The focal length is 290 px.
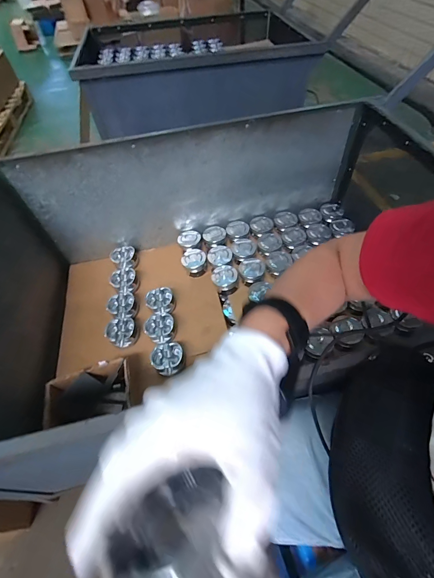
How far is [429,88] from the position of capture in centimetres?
207.4

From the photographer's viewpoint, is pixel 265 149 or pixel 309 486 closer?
pixel 309 486

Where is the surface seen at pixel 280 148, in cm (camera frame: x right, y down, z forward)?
(20.3, -44.7, 90.5)

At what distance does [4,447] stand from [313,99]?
9.522 feet

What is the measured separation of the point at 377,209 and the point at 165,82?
1177mm

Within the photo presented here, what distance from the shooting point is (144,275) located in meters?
1.012

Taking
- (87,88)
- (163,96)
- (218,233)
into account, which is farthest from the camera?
(163,96)

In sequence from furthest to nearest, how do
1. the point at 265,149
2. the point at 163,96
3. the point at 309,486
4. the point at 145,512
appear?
the point at 163,96
the point at 265,149
the point at 309,486
the point at 145,512

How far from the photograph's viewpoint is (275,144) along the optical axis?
0.890 metres

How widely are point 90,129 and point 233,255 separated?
38.30 inches

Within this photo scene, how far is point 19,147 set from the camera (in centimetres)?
209.1

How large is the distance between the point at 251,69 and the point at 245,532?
1.605m

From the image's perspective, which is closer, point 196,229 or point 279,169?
point 279,169

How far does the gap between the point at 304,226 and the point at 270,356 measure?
37.10 inches

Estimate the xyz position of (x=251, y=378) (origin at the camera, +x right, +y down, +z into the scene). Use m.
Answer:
(0.023, 0.059, 0.197)

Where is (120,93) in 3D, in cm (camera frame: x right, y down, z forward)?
(-43.7, -89.1, 130.7)

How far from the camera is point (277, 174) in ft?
3.226

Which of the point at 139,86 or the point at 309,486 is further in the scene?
the point at 139,86

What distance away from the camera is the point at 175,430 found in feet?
0.584

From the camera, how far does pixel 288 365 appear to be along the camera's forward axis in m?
0.222

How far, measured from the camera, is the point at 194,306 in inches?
36.29

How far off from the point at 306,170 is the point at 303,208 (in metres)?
0.143

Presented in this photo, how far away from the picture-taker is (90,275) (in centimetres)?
103.9
